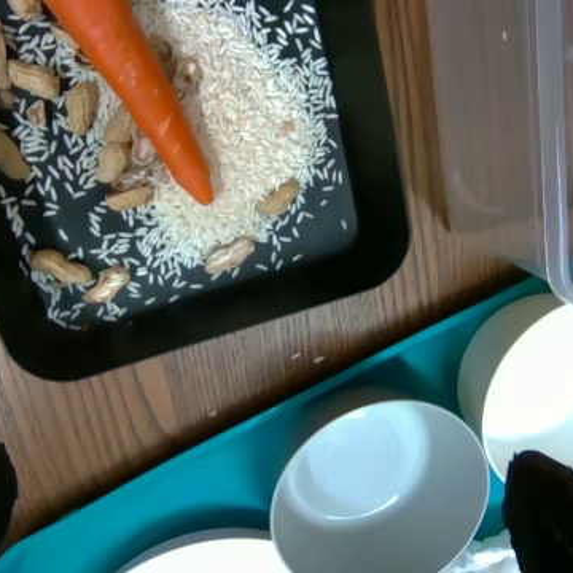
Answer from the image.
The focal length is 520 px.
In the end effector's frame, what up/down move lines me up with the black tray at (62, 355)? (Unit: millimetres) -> You'd move 63 mm down.
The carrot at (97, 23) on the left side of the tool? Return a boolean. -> true
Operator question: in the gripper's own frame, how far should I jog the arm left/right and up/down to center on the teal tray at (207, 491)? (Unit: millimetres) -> Move 30 mm left and 165 mm down.
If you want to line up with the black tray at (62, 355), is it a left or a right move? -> Left, no doubt.
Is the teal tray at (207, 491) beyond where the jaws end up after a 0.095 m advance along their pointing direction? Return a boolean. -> true
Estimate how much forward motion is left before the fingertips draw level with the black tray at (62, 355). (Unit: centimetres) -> 13.2 cm.
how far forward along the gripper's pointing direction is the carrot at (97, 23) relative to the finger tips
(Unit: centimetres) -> Still 15.2 cm.
